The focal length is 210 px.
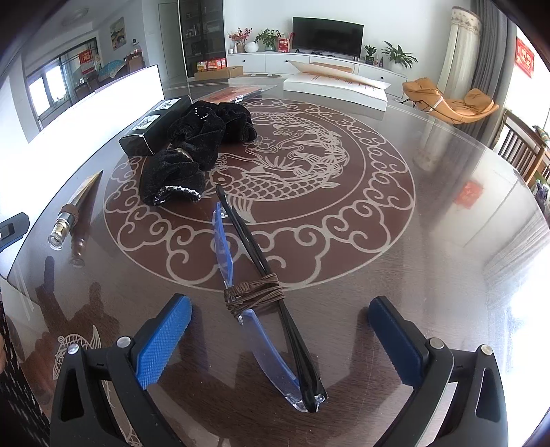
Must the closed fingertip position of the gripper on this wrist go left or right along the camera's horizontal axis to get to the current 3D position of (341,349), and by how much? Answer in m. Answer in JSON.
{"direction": "right", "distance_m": 0.033}

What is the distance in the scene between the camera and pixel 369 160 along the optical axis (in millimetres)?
202

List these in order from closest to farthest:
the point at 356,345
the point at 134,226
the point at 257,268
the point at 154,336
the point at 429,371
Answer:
the point at 429,371 → the point at 154,336 → the point at 356,345 → the point at 257,268 → the point at 134,226

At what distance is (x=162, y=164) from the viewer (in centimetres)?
13.0

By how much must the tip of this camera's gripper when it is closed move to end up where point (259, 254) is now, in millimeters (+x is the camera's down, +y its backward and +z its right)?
(-25, -5, -13)

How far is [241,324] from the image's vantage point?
0.356 feet

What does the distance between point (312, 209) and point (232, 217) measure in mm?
60

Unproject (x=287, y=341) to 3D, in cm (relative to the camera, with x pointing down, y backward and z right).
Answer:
(5.6, -10.3, 0.5)

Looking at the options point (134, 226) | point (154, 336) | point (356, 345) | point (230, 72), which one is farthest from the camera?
point (230, 72)

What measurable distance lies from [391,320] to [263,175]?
0.151 metres

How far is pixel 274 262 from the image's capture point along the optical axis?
0.132 m

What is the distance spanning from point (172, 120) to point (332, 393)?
0.313 meters

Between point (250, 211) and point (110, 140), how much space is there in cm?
35.5

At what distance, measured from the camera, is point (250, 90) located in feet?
1.042

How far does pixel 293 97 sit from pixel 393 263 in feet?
1.098

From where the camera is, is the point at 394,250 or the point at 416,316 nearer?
the point at 416,316

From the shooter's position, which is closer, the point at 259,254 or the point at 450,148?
the point at 259,254

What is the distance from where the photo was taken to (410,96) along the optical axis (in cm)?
133.3

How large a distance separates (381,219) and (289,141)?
5.25 inches

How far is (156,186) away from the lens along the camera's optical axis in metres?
0.130

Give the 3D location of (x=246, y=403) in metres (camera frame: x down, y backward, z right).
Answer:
(0.085, -0.082, -0.016)

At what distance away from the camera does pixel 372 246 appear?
0.138 m

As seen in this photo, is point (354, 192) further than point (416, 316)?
Yes

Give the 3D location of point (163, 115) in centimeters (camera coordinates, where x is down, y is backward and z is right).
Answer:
(-14.9, -20.2, -14.2)

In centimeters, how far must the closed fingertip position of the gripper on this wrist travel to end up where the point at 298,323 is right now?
2.5

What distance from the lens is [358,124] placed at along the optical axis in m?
0.260

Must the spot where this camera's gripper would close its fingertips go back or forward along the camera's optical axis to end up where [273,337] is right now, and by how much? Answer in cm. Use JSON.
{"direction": "back", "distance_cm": 2.5}
